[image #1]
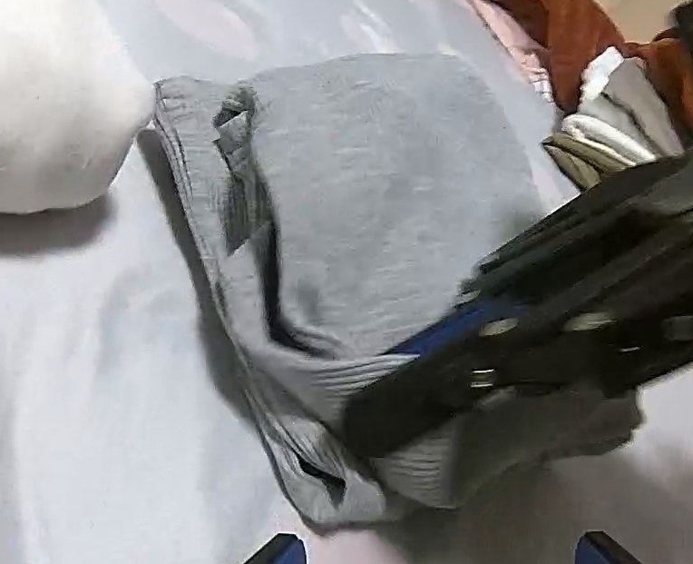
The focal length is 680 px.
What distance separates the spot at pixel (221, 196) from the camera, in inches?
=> 8.6 in.
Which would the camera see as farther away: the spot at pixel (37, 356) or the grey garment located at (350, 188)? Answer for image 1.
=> The grey garment located at (350, 188).
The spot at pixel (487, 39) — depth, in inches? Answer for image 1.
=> 31.8 in.
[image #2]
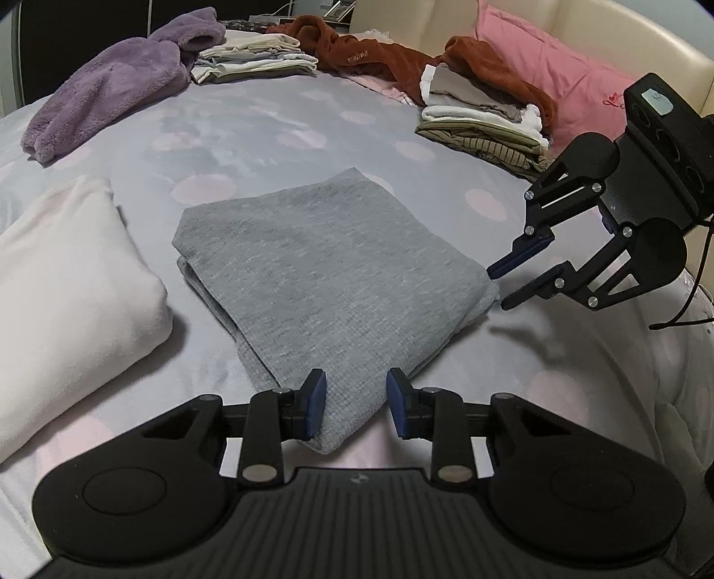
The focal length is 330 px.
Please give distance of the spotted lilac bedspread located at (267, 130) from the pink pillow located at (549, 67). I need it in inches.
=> 26.7 in.
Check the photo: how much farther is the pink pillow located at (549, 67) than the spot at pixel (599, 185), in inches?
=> 15.1 in.
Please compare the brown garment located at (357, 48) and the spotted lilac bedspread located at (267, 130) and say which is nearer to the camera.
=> The spotted lilac bedspread.
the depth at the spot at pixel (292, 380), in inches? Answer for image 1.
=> 7.3 in.
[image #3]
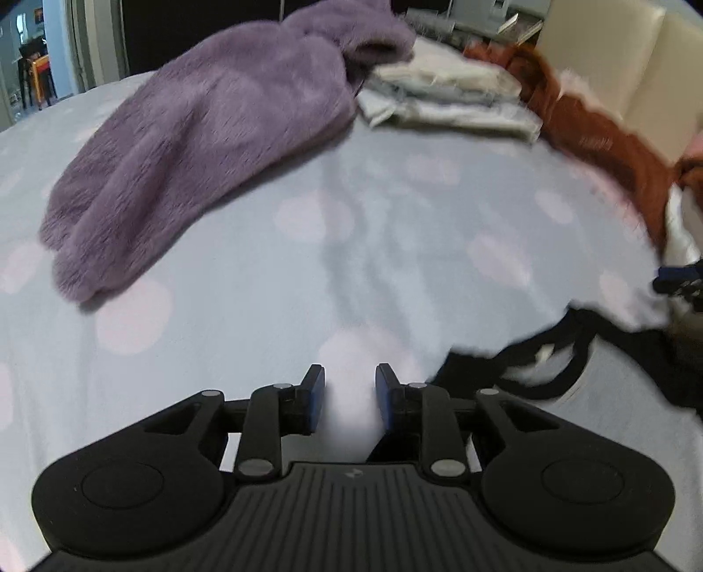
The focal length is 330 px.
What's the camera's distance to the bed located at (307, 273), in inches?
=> 9.9 in.
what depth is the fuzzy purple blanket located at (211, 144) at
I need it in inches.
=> 10.1 in.
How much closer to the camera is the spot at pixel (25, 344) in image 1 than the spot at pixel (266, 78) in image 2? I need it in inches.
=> 19.6 in.
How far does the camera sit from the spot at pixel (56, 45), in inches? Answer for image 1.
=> 6.4 in.
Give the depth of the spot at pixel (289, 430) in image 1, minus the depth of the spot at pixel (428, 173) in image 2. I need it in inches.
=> -9.7 in.
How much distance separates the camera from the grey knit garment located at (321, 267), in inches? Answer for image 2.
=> 8.3 in.
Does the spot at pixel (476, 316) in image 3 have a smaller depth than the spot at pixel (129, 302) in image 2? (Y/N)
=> N.
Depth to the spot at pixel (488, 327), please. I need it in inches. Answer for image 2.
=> 10.5 in.
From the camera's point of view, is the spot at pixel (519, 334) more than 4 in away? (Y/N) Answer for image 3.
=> Y.
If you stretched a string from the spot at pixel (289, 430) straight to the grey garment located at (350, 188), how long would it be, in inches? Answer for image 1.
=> 3.1 in.
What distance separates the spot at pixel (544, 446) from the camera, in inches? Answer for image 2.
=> 2.4 in.
